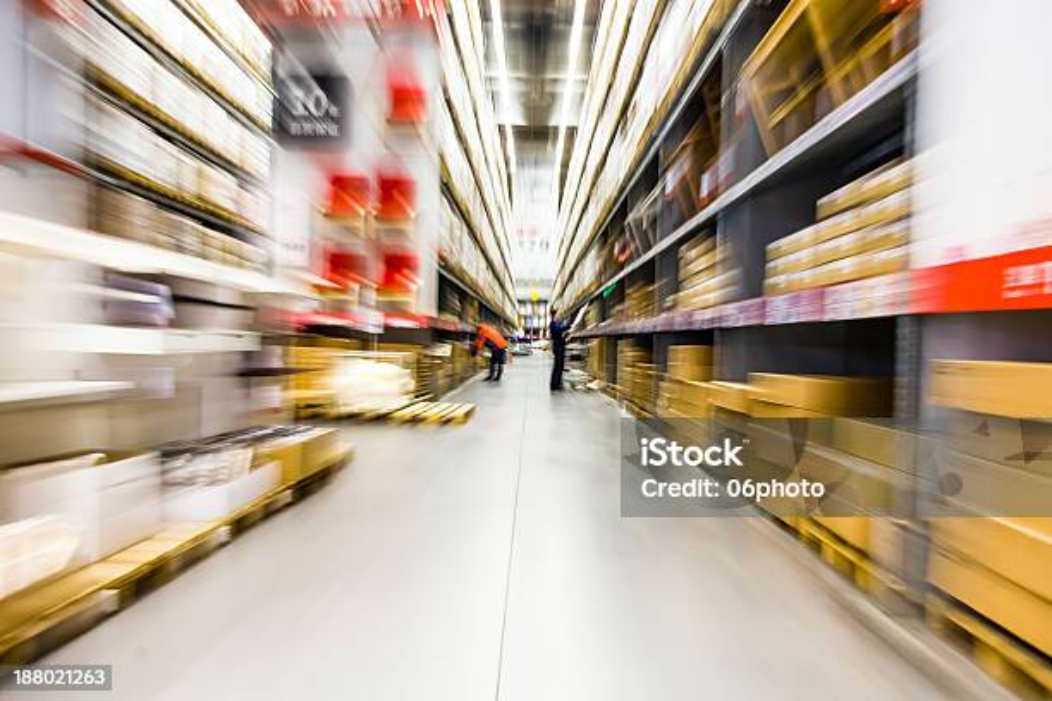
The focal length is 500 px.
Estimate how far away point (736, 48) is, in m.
2.959
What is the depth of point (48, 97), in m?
2.724
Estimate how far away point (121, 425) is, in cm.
180.7
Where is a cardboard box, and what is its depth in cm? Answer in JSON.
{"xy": [825, 392], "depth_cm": 205.9}
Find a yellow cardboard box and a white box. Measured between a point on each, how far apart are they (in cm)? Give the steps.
Yellow cardboard box: pixel (1003, 547), depth ≈ 136.3 cm
White box: pixel (220, 495), depth ≈ 209.3 cm
Difference across the image ≈ 255.4 cm
Depth difference = 209.3 − 136.3 = 73.0 cm
Total distance = √(difference across the image² + depth difference²) = √(255.4² + 73.0²) = 265.6 cm
